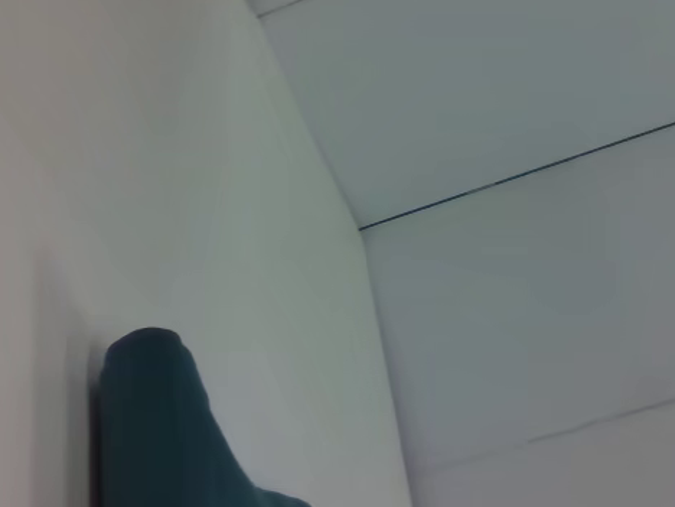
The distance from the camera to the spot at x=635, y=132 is 114.4 cm.
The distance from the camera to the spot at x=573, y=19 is 102.3 cm.
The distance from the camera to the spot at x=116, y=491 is 31.2 cm.
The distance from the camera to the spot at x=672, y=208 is 106.4 cm.
